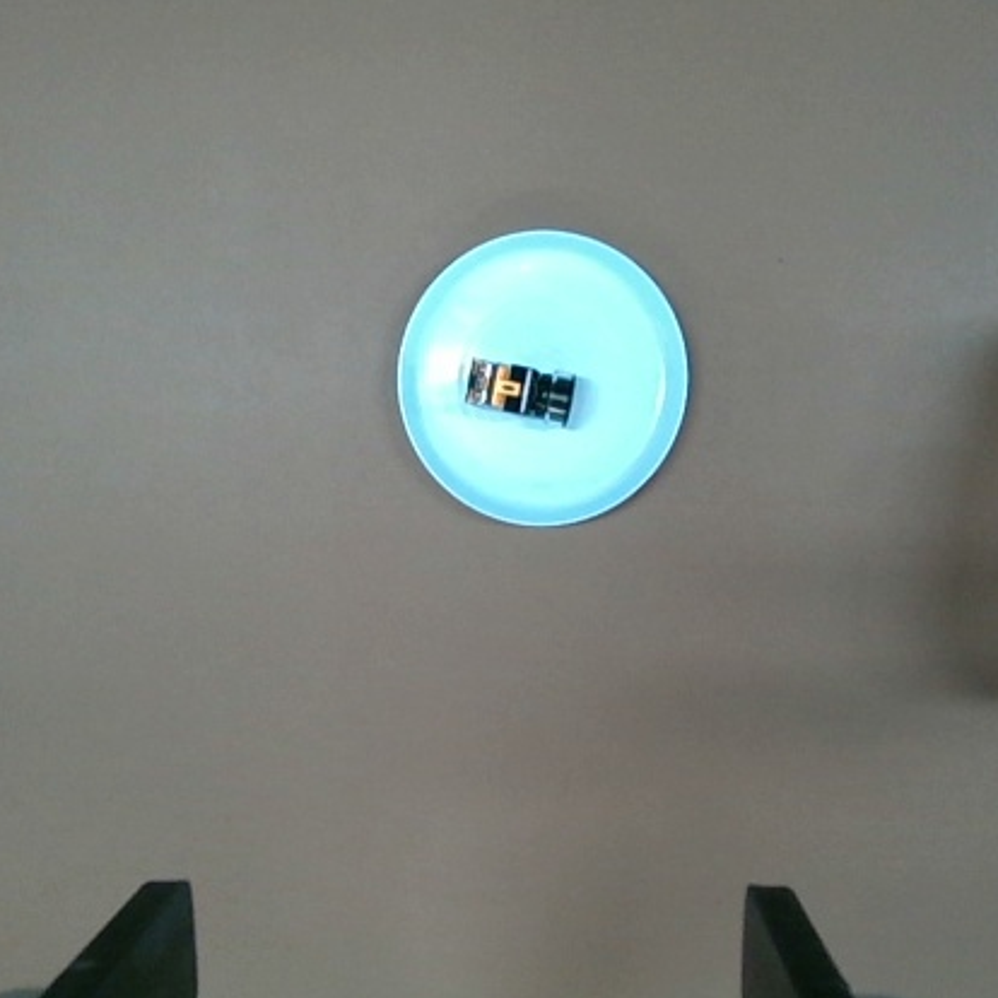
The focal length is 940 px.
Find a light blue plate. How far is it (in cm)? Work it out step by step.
Pixel: (555, 302)
Edges: (543, 232), (543, 524)
Size in pixels = 524 - 232 = 292 px
Physical size ≈ 18.5 cm
Depth = focal length · physical size / size in pixels = 940 · 18.5 / 292 = 59.6 cm
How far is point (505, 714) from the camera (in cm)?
65.2
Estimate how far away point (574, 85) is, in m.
0.586
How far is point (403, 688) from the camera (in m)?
0.652
